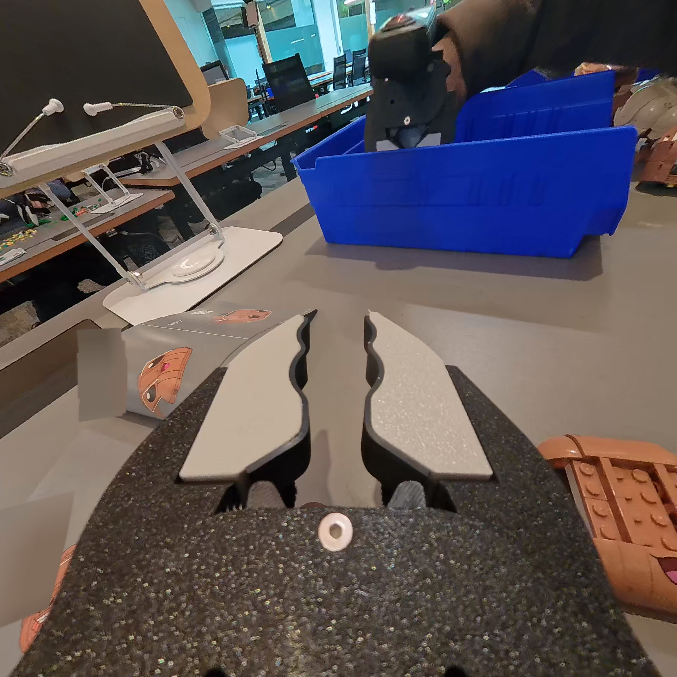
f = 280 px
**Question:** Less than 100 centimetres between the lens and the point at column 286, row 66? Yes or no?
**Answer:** No.

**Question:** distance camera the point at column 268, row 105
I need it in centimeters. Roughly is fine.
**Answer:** Roughly 449 centimetres.

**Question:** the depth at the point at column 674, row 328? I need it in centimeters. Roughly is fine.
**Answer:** Roughly 19 centimetres.

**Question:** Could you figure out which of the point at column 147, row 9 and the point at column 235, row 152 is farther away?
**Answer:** The point at column 235, row 152.

